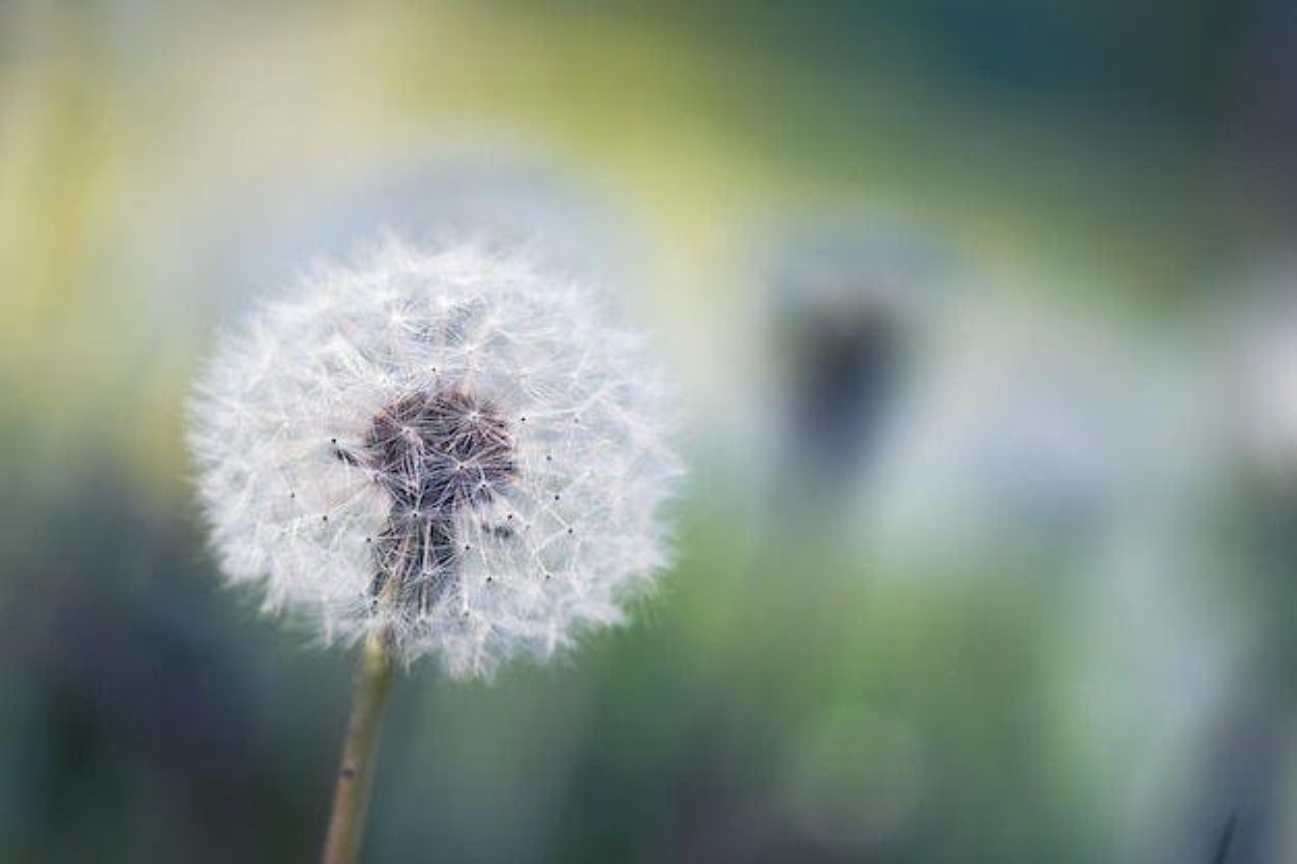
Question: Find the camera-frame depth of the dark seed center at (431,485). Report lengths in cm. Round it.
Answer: Roughly 15 cm.

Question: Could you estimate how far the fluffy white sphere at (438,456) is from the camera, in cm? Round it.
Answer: Roughly 15 cm.

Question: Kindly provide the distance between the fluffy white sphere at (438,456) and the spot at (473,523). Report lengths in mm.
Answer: Roughly 7 mm.

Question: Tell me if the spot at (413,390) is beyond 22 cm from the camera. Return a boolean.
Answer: False

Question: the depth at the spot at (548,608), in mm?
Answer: Roughly 157 mm.

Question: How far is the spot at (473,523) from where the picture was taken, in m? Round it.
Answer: Roughly 0.15 m.

